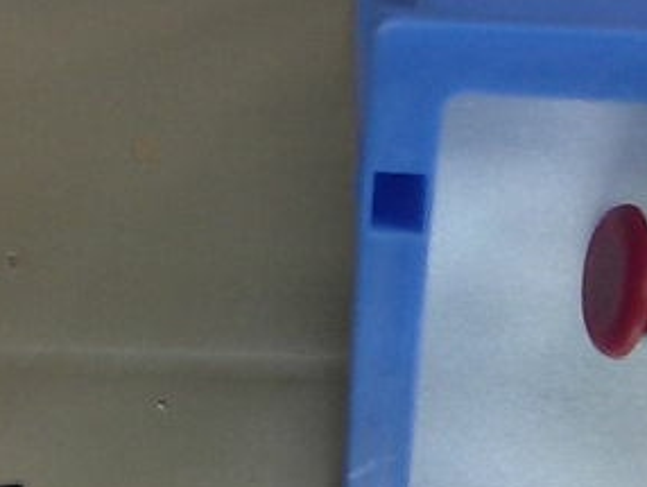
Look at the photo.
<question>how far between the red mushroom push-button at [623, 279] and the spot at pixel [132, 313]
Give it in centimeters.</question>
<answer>15.3 centimeters.</answer>
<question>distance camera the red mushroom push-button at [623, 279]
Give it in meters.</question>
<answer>0.258 meters.</answer>
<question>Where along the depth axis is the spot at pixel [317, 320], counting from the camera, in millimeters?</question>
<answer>332 millimeters.</answer>
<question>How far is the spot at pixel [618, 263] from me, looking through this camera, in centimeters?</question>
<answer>26.2 centimeters.</answer>
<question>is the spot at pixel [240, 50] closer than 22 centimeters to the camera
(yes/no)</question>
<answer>No.</answer>
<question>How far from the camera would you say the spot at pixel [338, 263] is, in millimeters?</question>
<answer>324 millimeters.</answer>
